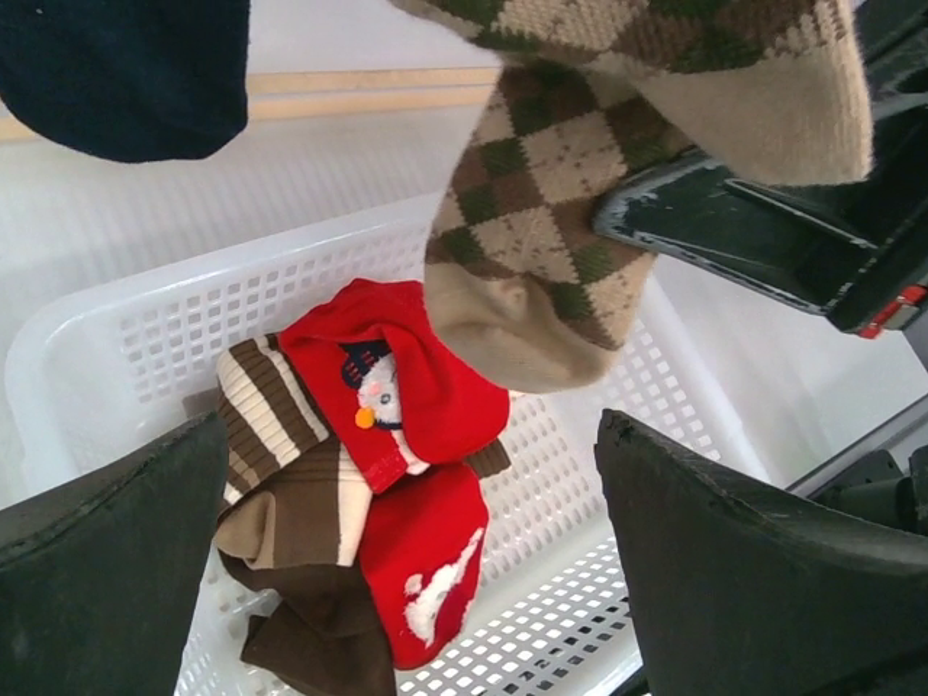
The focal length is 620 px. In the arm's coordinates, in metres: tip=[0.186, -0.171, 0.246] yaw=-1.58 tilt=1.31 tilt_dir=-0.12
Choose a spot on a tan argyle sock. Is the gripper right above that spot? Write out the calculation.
Tan argyle sock: at (759, 68)
Spot straight below the gripper: (280, 525)
Gap right in the image ~ 0.030 m
Gap up in the image ~ 0.040 m
Image right, in the arm's axes = (cos(yaw), sin(yaw)) = (cos(-1.58), sin(-1.58)) = (-0.009, -1.000)
Image up, in the arm's axes = (-sin(yaw), cos(yaw)) = (1.000, -0.009)
Move = gap right * image right + gap up * image up = 0.030 * (-0.009, -1.000) + 0.040 * (1.000, -0.009) = (0.040, -0.030) m
Target = tip + move = (0.186, -0.171) + (0.040, -0.030) = (0.226, -0.201) m
Length of the move = sqrt(0.040**2 + (-0.030)**2) = 0.050 m
Lined up (within 0.02 m)? 0.050 >= 0.02, so no
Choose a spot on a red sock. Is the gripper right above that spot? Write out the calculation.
Red sock: at (421, 547)
Spot straight below the gripper: (280, 525)
Gap right in the image ~ 0.071 m
Gap up in the image ~ -0.009 m
Image right, in the arm's axes = (cos(yaw), sin(yaw)) = (cos(-1.58), sin(-1.58)) = (-0.009, -1.000)
Image up, in the arm's axes = (-sin(yaw), cos(yaw)) = (1.000, -0.009)
Move = gap right * image right + gap up * image up = 0.071 * (-0.009, -1.000) + (-0.009) * (1.000, -0.009) = (-0.010, -0.071) m
Target = tip + move = (0.186, -0.171) + (-0.010, -0.071) = (0.176, -0.242) m
Length of the move = sqrt((-0.010)**2 + (-0.071)**2) = 0.072 m
Lined up (within 0.02 m)? 0.072 >= 0.02, so no
